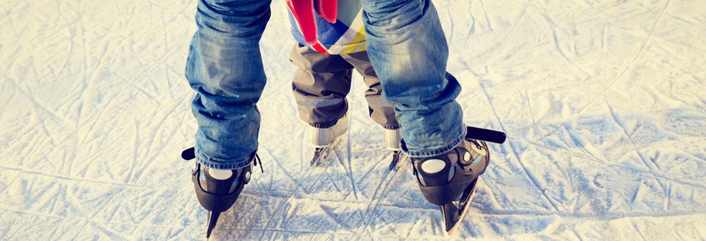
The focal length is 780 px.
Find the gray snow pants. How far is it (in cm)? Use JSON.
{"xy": [335, 87], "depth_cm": 189.4}
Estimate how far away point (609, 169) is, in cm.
193.4
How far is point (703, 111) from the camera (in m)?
2.09
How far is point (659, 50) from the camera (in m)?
2.38
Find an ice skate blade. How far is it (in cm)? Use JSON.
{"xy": [462, 211], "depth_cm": 182.1}
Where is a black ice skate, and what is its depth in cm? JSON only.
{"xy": [455, 175], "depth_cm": 173.6}
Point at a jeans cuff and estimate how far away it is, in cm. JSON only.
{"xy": [435, 150], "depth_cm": 166.2}
